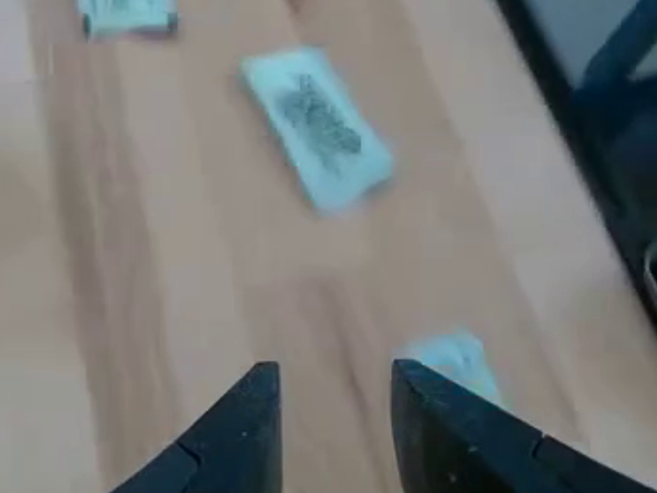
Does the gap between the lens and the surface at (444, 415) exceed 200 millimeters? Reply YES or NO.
NO.

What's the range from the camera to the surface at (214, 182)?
194 millimeters.

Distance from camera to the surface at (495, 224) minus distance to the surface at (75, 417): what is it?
64 millimeters.

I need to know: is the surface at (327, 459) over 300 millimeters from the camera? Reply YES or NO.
NO.

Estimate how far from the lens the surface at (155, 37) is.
214 millimeters.

